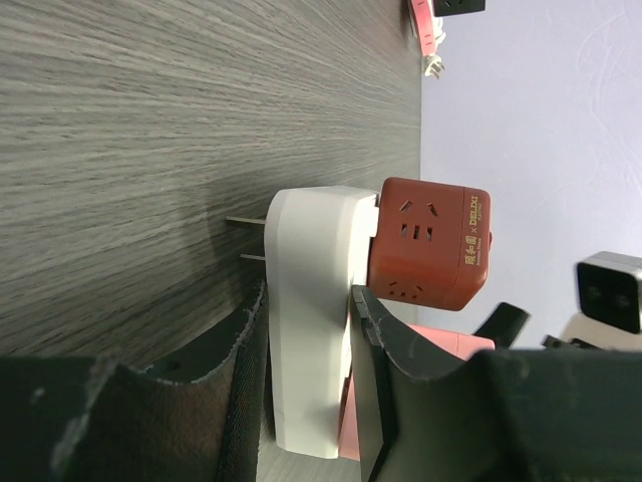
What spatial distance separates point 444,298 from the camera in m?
0.19

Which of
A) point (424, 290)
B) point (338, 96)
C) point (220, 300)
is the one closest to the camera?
point (220, 300)

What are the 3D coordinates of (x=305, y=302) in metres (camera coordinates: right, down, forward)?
(-0.006, 0.021, 0.138)

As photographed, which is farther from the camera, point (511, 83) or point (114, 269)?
point (511, 83)

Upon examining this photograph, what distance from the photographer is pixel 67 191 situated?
0.298 ft

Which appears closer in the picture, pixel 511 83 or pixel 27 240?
pixel 27 240

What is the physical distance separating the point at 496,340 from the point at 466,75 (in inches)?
20.08

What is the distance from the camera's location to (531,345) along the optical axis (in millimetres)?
692

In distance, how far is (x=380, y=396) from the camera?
8.2 cm

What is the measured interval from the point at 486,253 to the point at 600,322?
135mm

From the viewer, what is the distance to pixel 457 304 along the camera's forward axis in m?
0.20

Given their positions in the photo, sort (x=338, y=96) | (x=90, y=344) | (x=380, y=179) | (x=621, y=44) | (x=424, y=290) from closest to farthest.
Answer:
(x=90, y=344), (x=424, y=290), (x=338, y=96), (x=380, y=179), (x=621, y=44)

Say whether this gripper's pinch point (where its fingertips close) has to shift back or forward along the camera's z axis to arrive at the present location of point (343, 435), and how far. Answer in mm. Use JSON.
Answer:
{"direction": "forward", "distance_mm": 21}

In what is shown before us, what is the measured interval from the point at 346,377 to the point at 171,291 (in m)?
0.08

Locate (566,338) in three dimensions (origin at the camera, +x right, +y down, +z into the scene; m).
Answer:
(0.169, 0.066, 0.270)

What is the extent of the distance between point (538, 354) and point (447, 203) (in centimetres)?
17.3

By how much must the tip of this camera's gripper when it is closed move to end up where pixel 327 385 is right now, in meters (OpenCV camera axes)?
(0.006, 0.037, 0.004)

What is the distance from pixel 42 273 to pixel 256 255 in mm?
92

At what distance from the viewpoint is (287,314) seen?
5.56 inches

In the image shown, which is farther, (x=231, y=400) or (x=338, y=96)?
(x=338, y=96)

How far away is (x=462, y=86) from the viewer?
639 mm

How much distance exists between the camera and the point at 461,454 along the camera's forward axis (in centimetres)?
4.5

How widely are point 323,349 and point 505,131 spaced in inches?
23.96

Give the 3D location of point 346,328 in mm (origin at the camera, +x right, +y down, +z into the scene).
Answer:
(9, 31, 145)

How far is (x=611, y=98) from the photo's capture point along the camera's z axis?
1.877 ft

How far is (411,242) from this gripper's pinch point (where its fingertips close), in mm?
65

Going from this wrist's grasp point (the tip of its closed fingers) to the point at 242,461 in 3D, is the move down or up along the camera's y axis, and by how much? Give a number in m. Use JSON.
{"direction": "down", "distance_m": 0.031}
